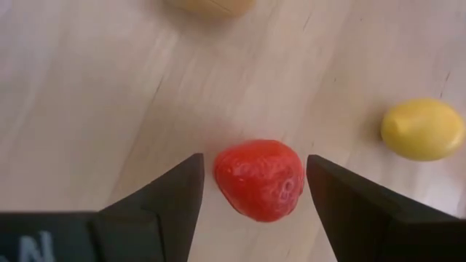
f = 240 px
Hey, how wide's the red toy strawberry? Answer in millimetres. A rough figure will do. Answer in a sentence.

The width of the red toy strawberry is 42mm.

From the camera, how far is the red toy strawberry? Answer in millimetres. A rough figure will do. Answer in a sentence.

The photo places the red toy strawberry at a depth of 108mm.

